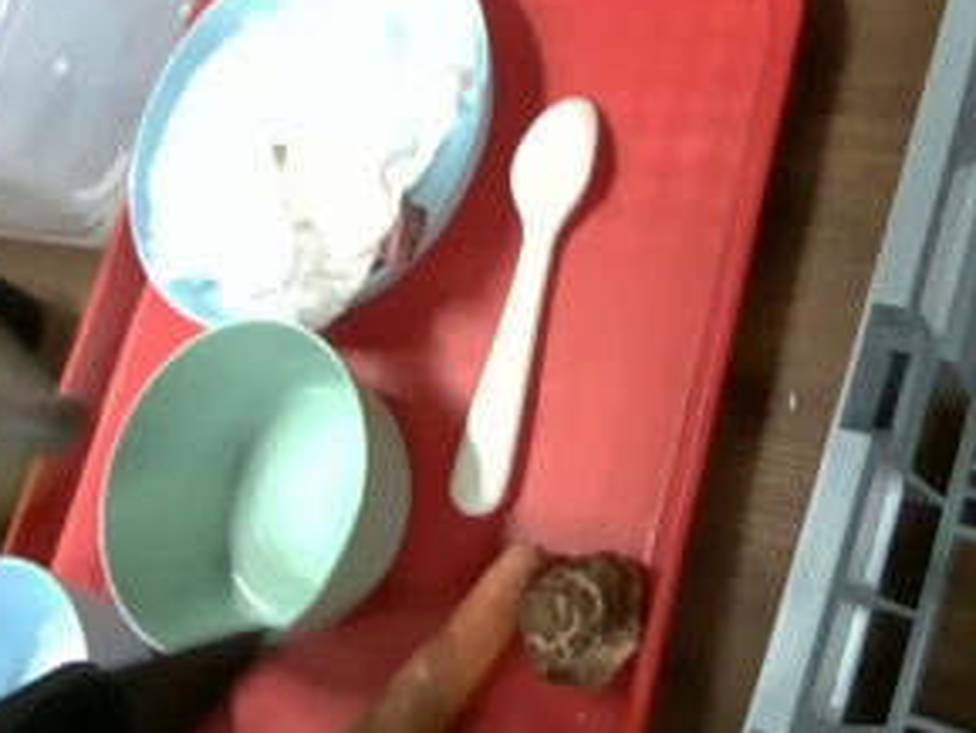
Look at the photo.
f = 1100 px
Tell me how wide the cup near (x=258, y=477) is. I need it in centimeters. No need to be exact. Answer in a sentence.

I'd say 11 centimetres.

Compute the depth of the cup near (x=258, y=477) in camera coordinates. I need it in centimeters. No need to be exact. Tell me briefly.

Estimated at 41 centimetres.

